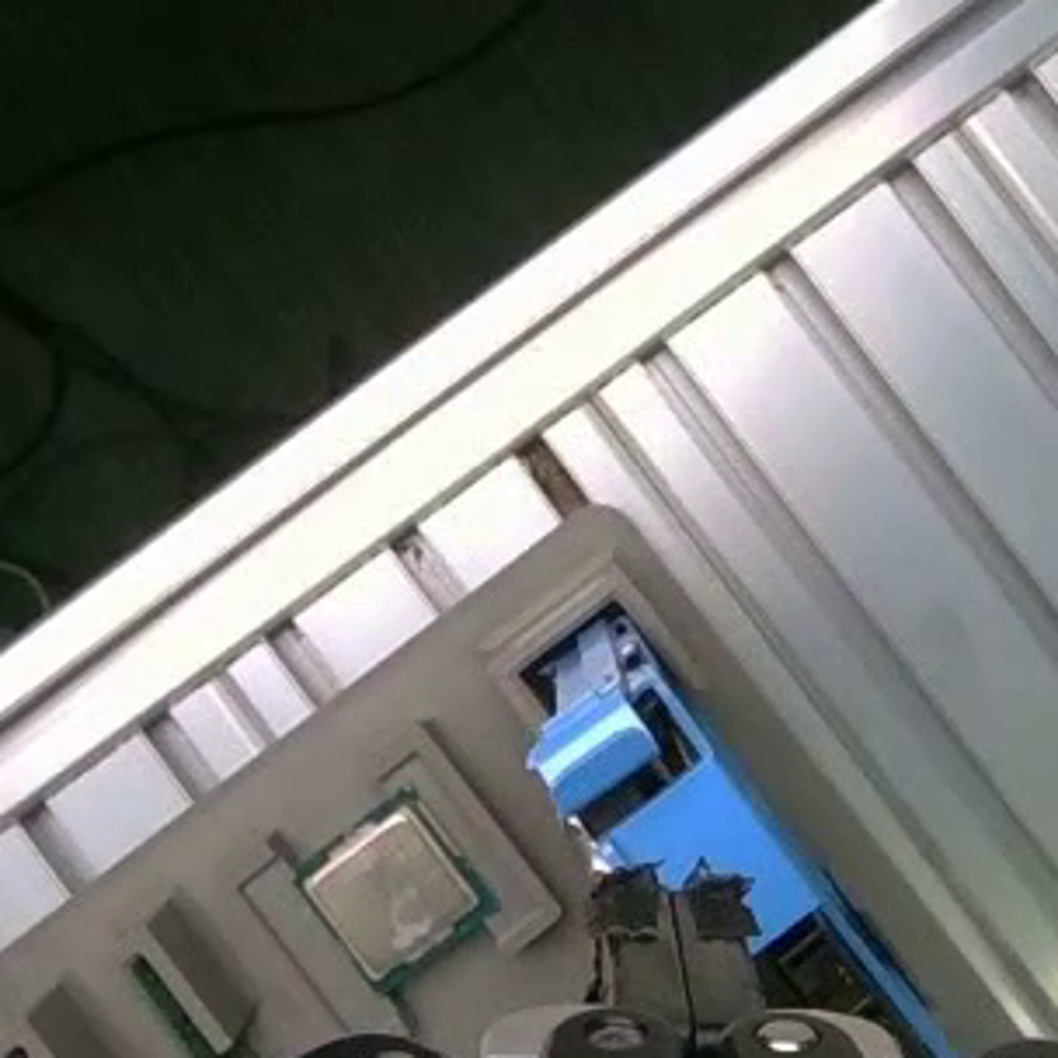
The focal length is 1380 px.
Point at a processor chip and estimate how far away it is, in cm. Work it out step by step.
Pixel: (391, 889)
Edges: (349, 833), (433, 949)
Apparent span = sqrt((433 - 349)^2 + (949 - 833)^2) = 143 px
Actual span ≈ 3.4 cm
Depth = focal length * actual span / apparent span = 1380 * 3.4 / 143 = 32.8 cm
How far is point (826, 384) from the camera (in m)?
0.351
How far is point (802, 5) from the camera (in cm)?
117.2
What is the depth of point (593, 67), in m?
1.167
